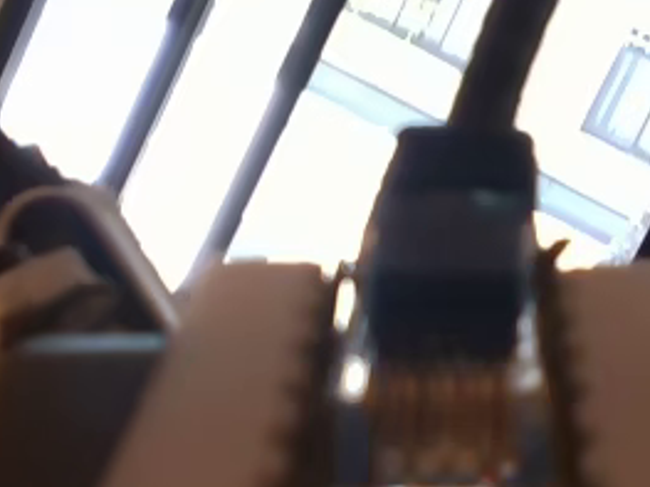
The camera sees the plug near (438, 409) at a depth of 0.1 metres.
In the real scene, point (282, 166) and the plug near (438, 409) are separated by 2.8 metres, point to point.
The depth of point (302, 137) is 2.9 metres.
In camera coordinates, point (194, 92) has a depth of 2.8 metres.
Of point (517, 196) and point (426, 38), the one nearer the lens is point (517, 196).
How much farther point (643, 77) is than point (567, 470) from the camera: 2.9 metres.
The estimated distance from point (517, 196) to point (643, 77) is 2.9 metres.
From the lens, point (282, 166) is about 2.9 metres away.
